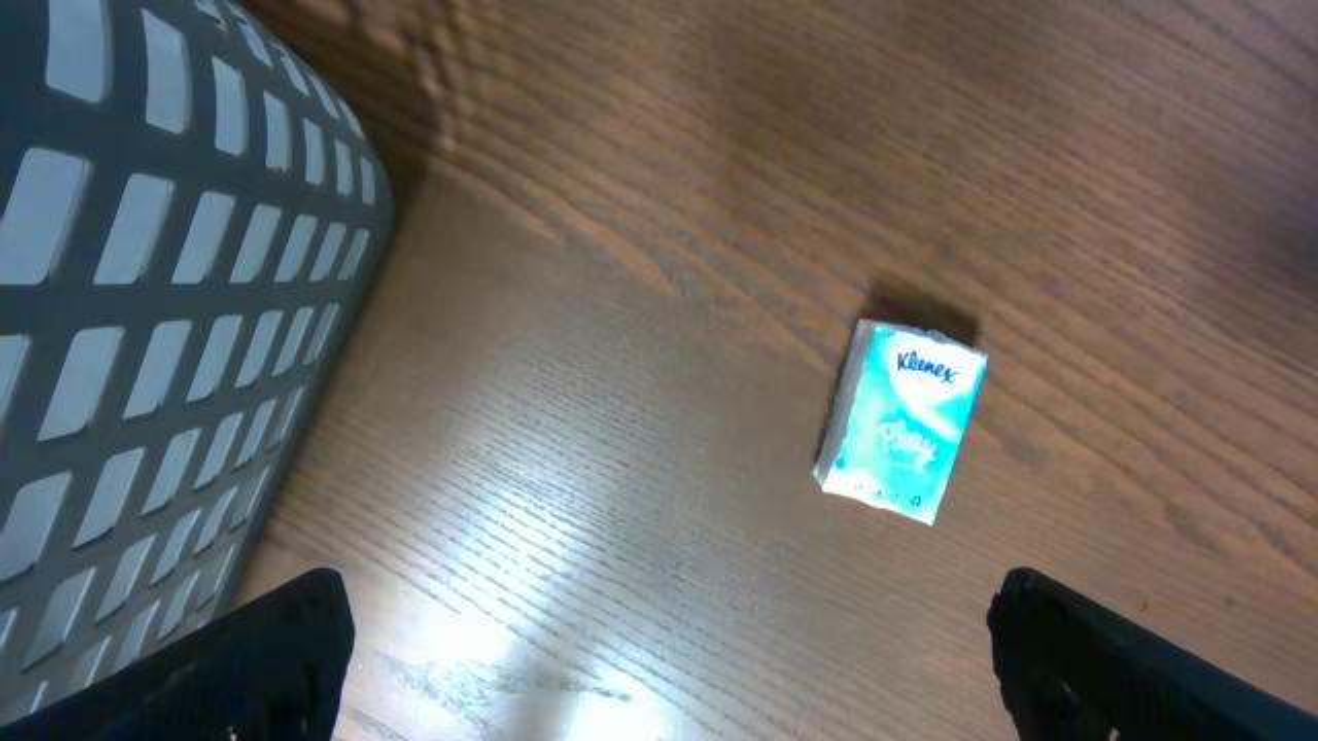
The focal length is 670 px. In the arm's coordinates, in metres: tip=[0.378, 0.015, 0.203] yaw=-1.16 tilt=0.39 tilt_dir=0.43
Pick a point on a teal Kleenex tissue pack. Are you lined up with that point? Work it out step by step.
Teal Kleenex tissue pack: at (913, 373)
Spot straight below the gripper: (666, 413)
Offset right in the picture ≈ 0.100 m
Offset up in the picture ≈ 0.022 m
Picture right, in the arm's axes = (cos(yaw), sin(yaw)) = (cos(-1.16), sin(-1.16)) = (0.399, -0.917)
Picture up, in the arm's axes = (-sin(yaw), cos(yaw)) = (0.917, 0.399)
Move = offset right · picture right + offset up · picture up = 0.100 · (0.399, -0.917) + 0.022 · (0.917, 0.399) = (0.060, -0.083) m
New position = tip + move = (0.378, 0.015) + (0.060, -0.083) = (0.438, -0.068) m
Distance to move = √(0.060² + (-0.083)²) = 0.102 m
Lined up (within 0.02 m)? 0.102 ≥ 0.02, so no
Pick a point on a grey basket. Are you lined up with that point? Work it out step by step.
Grey basket: at (198, 202)
Spot straight below the gripper: (666, 413)
Offset right in the picture ≈ -0.109 m
Offset up in the picture ≈ 0.067 m
Picture right, in the arm's axes = (cos(yaw), sin(yaw)) = (cos(-1.16), sin(-1.16)) = (0.399, -0.917)
Picture up, in the arm's axes = (-sin(yaw), cos(yaw)) = (0.917, 0.399)
Move = offset right · picture right + offset up · picture up = -0.109 · (0.399, -0.917) + 0.067 · (0.917, 0.399) = (0.018, 0.127) m
New position = tip + move = (0.378, 0.015) + (0.018, 0.127) = (0.396, 0.142) m
Distance to move = √(0.018² + 0.127²) = 0.128 m
Lined up (within 0.02 m)? 0.128 ≥ 0.02, so no
